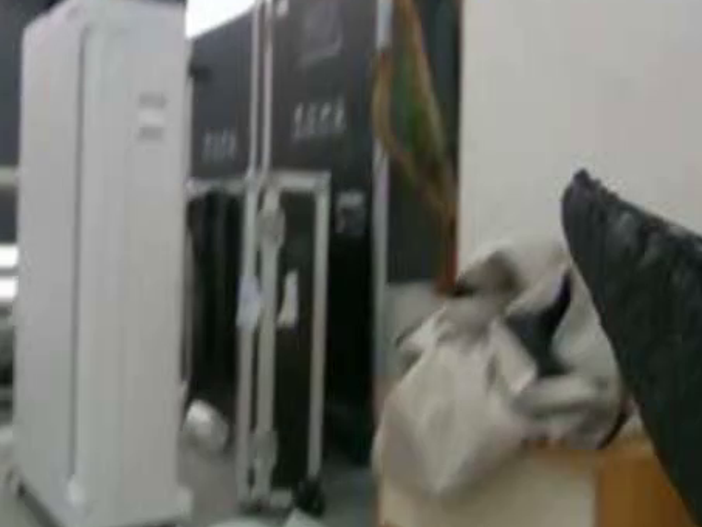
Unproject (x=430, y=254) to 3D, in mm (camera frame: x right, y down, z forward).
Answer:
(243, -24, 2558)

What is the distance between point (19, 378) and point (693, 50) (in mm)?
1723

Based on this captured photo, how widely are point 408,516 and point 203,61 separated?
8.796 ft

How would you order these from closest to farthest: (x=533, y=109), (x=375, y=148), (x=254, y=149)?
(x=533, y=109)
(x=375, y=148)
(x=254, y=149)

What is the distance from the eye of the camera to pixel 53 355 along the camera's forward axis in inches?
72.52

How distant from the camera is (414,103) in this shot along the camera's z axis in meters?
2.430

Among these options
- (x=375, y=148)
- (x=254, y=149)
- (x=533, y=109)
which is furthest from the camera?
(x=254, y=149)

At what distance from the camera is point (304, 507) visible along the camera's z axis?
6.975 ft

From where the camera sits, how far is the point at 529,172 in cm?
166.9

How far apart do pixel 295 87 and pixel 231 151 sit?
19.66 inches

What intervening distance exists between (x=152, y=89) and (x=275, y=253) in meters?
0.516

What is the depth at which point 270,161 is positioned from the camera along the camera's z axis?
10.102 ft

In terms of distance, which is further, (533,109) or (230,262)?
(230,262)

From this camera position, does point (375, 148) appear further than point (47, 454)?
Yes

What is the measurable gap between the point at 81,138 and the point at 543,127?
1018 millimetres

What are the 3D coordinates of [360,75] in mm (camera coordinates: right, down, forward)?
(24, -490, 2655)

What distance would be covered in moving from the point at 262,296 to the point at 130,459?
521 millimetres

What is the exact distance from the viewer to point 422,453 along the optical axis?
1080 mm

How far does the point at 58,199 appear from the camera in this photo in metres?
1.823

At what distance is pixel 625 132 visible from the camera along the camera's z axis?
4.915ft

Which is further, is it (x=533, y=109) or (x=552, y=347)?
(x=533, y=109)

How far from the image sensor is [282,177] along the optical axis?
216.1 cm

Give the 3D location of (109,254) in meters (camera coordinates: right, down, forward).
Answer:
(-0.579, -0.014, 1.756)
